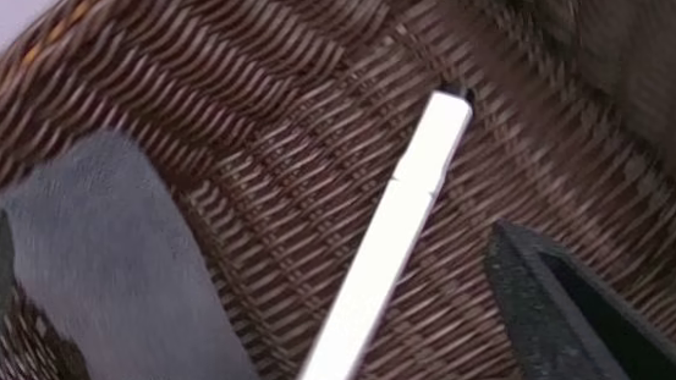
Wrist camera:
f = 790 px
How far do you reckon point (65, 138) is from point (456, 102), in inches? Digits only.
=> 5.5
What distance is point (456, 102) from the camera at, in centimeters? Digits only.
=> 29.7
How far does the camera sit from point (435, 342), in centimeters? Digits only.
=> 28.4
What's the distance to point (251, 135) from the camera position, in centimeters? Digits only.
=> 31.6
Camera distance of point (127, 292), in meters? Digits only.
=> 0.245
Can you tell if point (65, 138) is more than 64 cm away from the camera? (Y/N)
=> N
